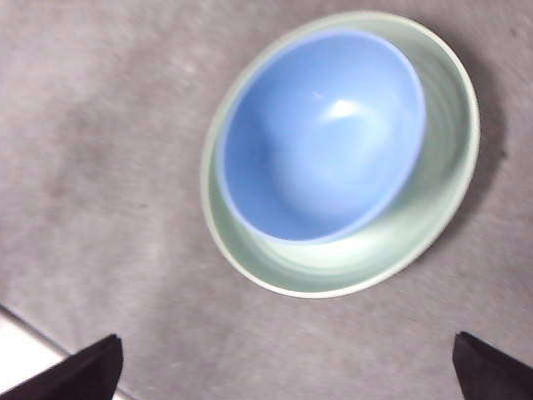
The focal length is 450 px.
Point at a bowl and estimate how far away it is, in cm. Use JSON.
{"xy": [321, 140], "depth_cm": 33.3}
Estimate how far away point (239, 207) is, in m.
0.29
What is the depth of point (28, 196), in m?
0.51
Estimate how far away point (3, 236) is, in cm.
51.6
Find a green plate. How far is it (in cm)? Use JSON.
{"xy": [338, 268], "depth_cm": 30.6}
